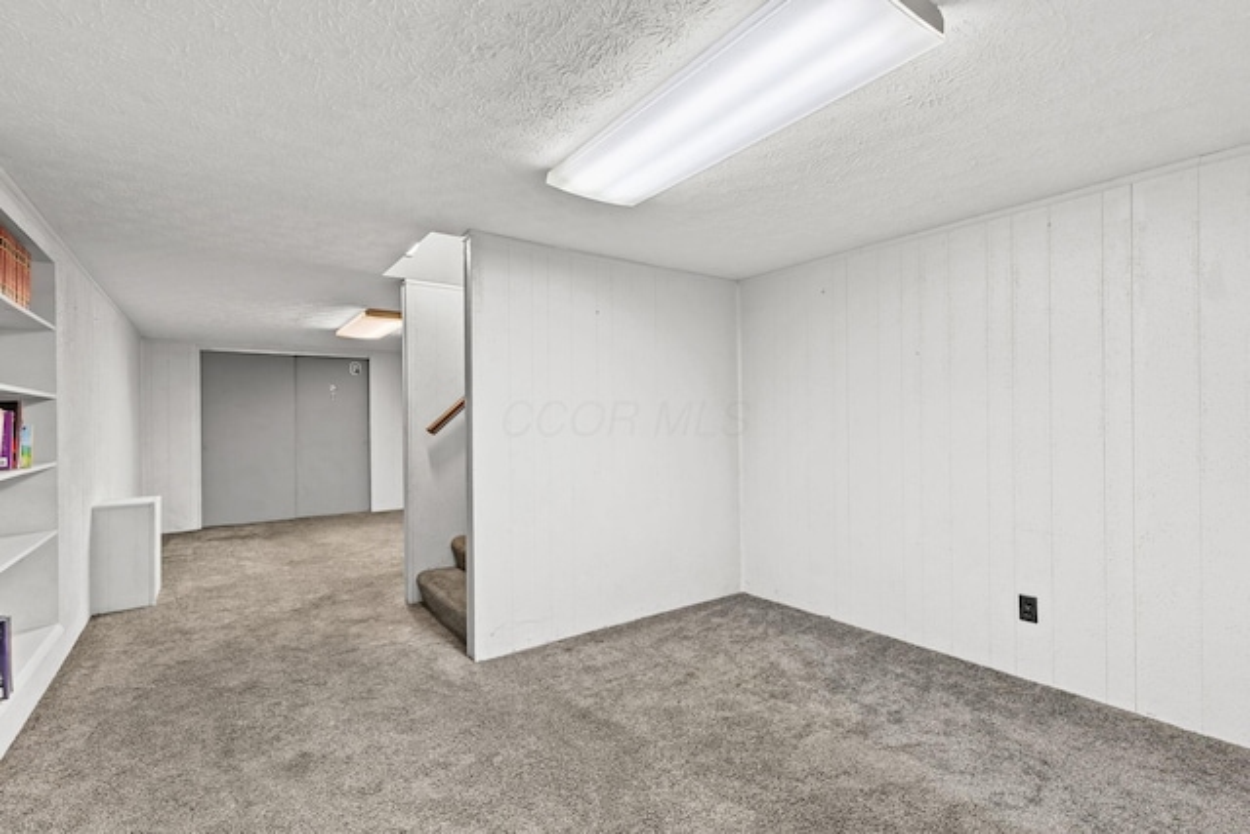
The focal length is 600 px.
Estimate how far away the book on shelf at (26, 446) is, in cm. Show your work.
Endpoints: (26, 423), (24, 468)
True span ≈ 20.2 cm
Span in the image = √((26 − 24)² + (468 − 423)²) = 45 px
Distance = focal length × true span / span in the image = 600 × 20.2 / 45 = 269.3 cm
